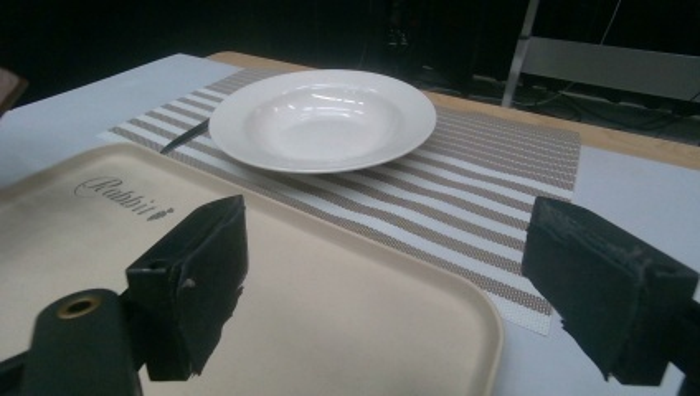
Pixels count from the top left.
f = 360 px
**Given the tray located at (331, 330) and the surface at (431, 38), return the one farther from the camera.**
surface at (431, 38)

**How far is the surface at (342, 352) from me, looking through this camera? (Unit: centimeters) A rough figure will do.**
19

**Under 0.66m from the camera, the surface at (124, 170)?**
yes

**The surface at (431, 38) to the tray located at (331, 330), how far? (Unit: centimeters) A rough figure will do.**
188

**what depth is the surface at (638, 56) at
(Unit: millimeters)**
1312

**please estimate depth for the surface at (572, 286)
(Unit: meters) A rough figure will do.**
0.07

